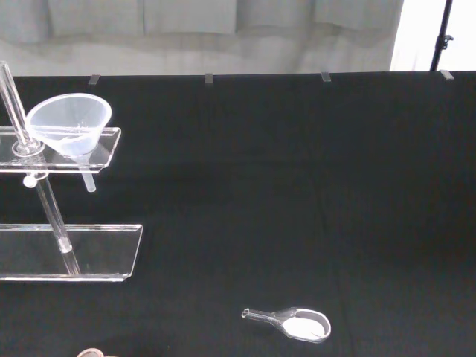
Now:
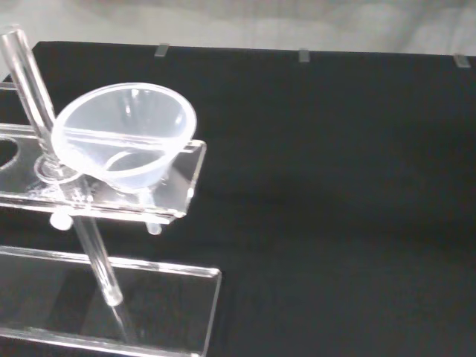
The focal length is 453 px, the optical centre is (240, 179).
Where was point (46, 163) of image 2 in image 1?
[19, 146]
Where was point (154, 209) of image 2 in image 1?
[88, 165]
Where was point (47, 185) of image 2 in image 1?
[20, 158]
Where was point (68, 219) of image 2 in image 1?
[34, 179]
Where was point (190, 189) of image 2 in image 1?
[111, 155]
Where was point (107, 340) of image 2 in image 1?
[62, 274]
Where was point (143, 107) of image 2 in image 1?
[80, 109]
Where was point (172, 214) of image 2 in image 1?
[100, 166]
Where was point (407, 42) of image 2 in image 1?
[298, 65]
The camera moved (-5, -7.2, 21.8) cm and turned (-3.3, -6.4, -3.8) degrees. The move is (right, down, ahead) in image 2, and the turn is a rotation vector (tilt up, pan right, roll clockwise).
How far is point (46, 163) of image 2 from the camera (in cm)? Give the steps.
Same point in image 1: (19, 146)
Lens distortion: small
Corrected for the turn = (19, 146) rotated by (3.3, 6.4, 3.8) degrees = (81, 109)
Disparity in y = 109 - 163 = -54 px
Pixels from centre = 109 - 179 = -70 px
Depth = (focal length * move down - pixels from centre * move ahead) / disparity = (453 * (-7.2) - (-70) * 21.8) / (-54) = (-3261.6 - (-1526)) / (-54) = -1735.6 / (-54) = 32.1 cm
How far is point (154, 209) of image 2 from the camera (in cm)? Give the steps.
Same point in image 1: (88, 165)
Lens distortion: small
Corrected for the turn = (88, 165) rotated by (3.3, 6.4, 3.8) degrees = (144, 131)
Disparity in y = 131 - 209 = -78 px
Pixels from centre = 131 - 179 = -48 px
Depth = (focal length * move down - pixels from centre * move ahead) / disparity = (453 * (-7.2) - (-48) * 21.8) / (-78) = (-3261.6 - (-1046.4)) / (-78) = -2215.2 / (-78) = 28.4 cm
